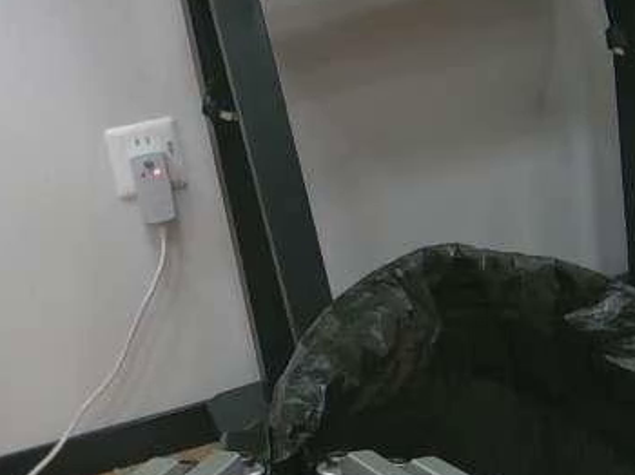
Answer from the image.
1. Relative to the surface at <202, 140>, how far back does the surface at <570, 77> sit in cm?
13.7 centimetres
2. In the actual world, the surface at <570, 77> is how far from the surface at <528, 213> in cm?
19.1 centimetres
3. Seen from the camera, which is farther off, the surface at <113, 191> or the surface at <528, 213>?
the surface at <528, 213>
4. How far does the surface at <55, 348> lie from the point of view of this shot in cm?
87.1 centimetres
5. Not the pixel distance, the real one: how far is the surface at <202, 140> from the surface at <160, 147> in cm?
5.4 centimetres
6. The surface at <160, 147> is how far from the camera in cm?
86.2 centimetres
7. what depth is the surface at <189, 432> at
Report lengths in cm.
92.9 centimetres
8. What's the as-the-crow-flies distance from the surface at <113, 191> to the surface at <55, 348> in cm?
21.4 centimetres
